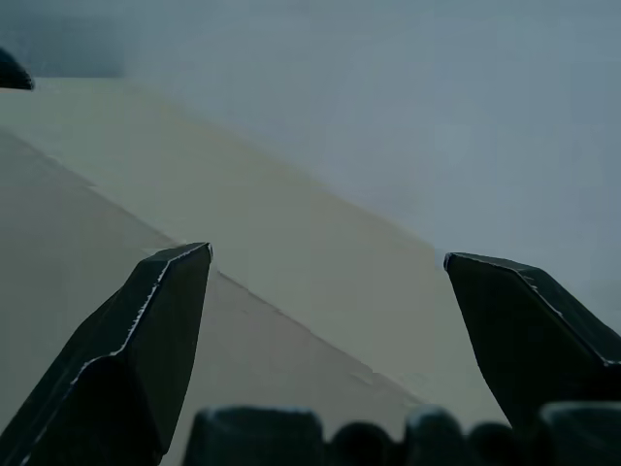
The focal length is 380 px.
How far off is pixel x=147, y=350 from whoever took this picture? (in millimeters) ~61 millimeters
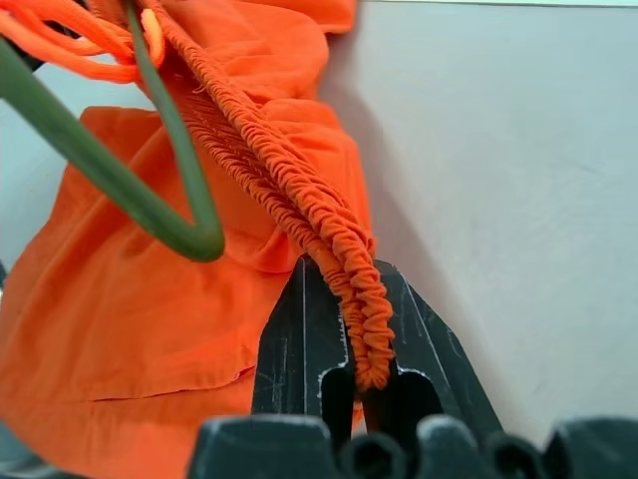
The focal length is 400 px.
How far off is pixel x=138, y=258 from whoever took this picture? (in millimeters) ~209 millimeters
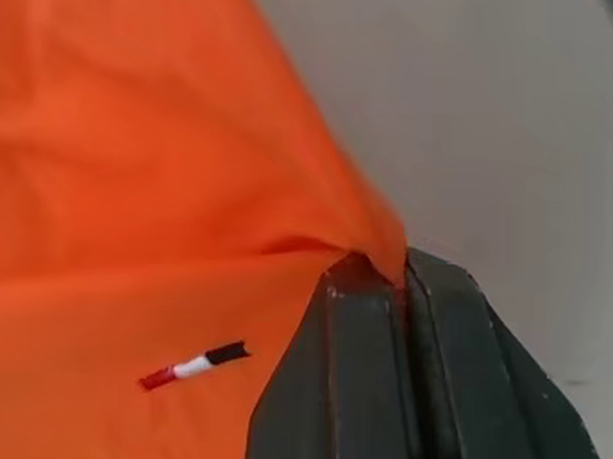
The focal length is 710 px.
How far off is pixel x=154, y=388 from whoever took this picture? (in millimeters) ~147 millimeters
